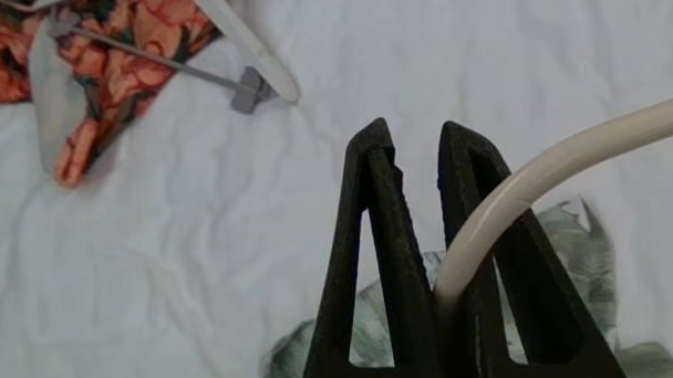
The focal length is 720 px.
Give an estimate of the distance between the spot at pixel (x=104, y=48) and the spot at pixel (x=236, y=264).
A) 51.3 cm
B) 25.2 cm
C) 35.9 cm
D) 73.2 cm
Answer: C)
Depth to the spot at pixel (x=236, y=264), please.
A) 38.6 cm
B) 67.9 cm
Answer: B)
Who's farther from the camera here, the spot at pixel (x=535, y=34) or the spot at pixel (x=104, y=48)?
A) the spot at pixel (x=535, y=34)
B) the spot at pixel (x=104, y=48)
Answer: B)
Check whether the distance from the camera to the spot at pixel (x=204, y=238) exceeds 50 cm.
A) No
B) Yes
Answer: B)
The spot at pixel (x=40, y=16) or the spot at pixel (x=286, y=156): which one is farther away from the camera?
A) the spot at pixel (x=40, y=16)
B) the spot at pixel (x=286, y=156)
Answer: A)
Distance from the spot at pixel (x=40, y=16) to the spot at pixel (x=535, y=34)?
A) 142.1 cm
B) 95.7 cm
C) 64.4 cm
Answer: C)
